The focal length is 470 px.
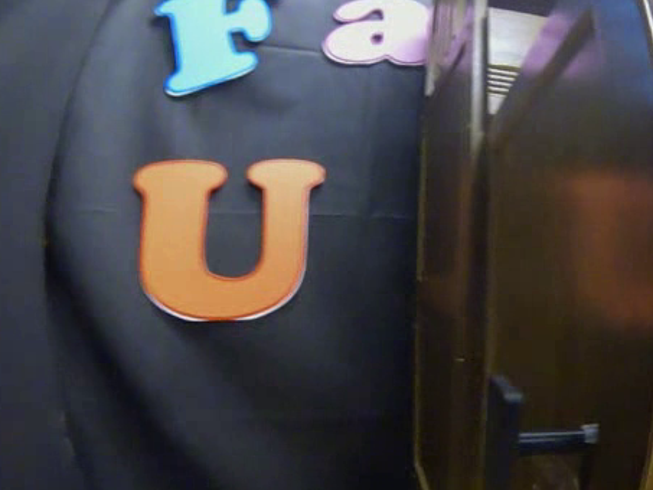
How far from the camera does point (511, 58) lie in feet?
1.152

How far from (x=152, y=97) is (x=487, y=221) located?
0.684m

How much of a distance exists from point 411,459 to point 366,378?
0.180 meters

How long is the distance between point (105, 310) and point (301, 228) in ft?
1.156

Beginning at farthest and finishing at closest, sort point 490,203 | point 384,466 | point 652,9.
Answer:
point 384,466 > point 490,203 > point 652,9

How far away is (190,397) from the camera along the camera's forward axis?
2.232 feet

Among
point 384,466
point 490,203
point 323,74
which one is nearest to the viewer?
point 490,203

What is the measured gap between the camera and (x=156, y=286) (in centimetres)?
70.2

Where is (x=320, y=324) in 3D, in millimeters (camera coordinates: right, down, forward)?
(-11, 140, 711)

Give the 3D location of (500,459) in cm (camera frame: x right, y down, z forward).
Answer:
(4.4, 6.4, 10.2)

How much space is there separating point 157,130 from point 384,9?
495 mm

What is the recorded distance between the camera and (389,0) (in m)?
0.832

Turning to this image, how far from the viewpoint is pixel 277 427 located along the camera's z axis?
0.683m

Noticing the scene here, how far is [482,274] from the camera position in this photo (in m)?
0.331

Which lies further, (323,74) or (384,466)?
(323,74)

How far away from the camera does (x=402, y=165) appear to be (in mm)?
763

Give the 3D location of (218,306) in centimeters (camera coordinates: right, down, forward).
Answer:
(-17.1, 10.0, 70.4)

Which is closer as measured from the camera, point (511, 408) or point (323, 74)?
point (511, 408)

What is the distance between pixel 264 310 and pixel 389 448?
1.086 ft

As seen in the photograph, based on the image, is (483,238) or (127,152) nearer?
(483,238)

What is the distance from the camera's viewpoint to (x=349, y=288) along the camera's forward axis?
2.368 feet

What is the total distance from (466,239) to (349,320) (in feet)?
1.299

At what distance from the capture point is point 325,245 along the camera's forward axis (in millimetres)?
731
